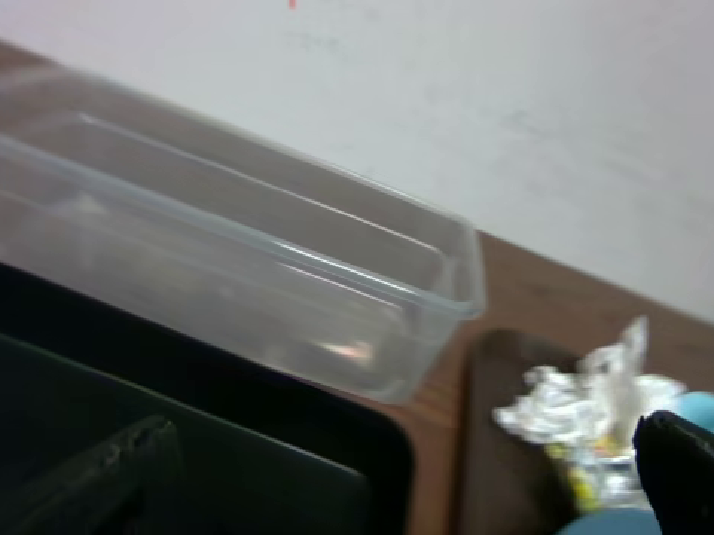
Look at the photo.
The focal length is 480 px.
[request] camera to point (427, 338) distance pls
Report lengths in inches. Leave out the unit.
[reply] 11.2
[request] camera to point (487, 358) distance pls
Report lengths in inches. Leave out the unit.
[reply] 15.5
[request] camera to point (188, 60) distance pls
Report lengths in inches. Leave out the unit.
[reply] 22.8
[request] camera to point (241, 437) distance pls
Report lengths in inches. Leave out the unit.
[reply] 10.7
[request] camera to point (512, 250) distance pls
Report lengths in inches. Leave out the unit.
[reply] 23.4
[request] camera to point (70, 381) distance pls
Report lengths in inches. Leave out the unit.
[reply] 10.6
